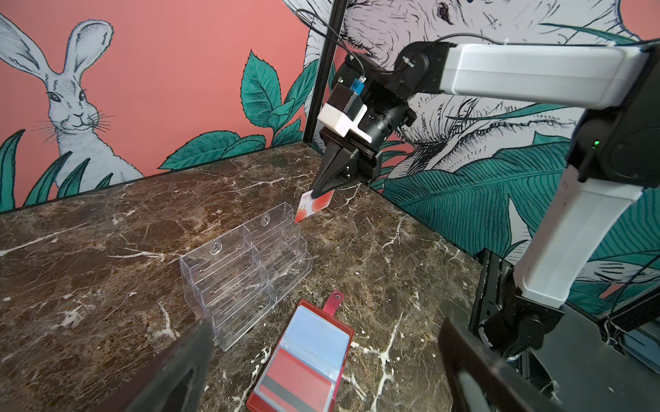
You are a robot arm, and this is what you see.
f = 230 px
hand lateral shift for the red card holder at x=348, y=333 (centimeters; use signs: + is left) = -4.6
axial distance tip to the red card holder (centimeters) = 19.1
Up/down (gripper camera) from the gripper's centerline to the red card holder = down
